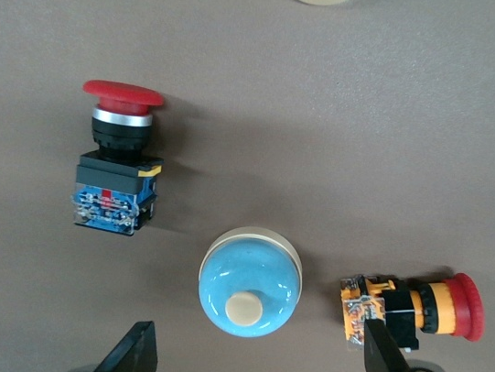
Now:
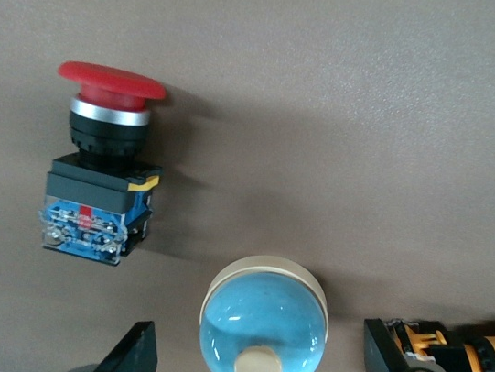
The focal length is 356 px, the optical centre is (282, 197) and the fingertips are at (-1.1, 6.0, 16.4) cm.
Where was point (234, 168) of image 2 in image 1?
[221, 158]
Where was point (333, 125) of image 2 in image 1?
[296, 119]
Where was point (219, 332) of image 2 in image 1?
[213, 284]
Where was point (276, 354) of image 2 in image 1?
[258, 299]
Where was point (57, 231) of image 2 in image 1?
[85, 210]
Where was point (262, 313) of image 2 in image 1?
[248, 268]
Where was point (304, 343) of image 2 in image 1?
[281, 293]
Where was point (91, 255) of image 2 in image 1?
[112, 228]
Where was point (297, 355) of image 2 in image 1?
[275, 302]
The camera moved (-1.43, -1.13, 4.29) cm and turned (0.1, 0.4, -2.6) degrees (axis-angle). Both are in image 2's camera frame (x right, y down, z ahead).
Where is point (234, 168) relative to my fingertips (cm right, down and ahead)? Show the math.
Same point in image 1: (221, 158)
Lens distortion: small
Without the rotation = (221, 158) rotated by (-0.1, -0.4, 2.6) degrees = (220, 156)
Shift in x = 220 - 234 = -14 px
Pixels from centre = 220 - 282 = -62 px
Depth = (focal length * move right - pixels from centre * move ahead) / shift = (356 * (-1.43) - (-62) * 4.29) / (-14) = (-509.08 - (-265.98)) / (-14) = -243.1 / (-14) = 17.4 cm
Right of the camera = (x - centre x) * depth / focal length = (234 - 282) * 17.4 / 356 = -2.3 cm
Down from the camera = (y - centre y) * depth / focal length = (168 - 197) * 17.4 / 356 = -1.4 cm
Offset = (right, down, depth) - fingertips = (-2.3, -1.4, 17.4) - (-1.1, 6.0, 16.4) = (-1.2, -7.4, 1.0) cm
Would the fingertips close on that exact spot? no
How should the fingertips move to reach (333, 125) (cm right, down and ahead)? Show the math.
Same point in image 1: (296, 119)
Lens distortion: small
Without the rotation = (296, 119) rotated by (-0.1, -0.4, 2.6) degrees = (297, 120)
Shift in x = 297 - 333 = -36 px
Pixels from centre = 297 - 282 = 15 px
Depth = (focal length * move right - pixels from centre * move ahead) / shift = (356 * (-1.43) - 15 * 4.29) / (-36) = (-509.08 - 64.35) / (-36) = -573.43 / (-36) = 15.9 cm
Right of the camera = (x - centre x) * depth / focal length = (333 - 282) * 15.9 / 356 = 2.3 cm
Down from the camera = (y - centre y) * depth / focal length = (125 - 197) * 15.9 / 356 = -3.2 cm
Offset = (right, down, depth) - fingertips = (2.3, -3.2, 15.9) - (-1.1, 6.0, 16.4) = (3.4, -9.2, -0.5) cm
Would the fingertips close on that exact spot? no
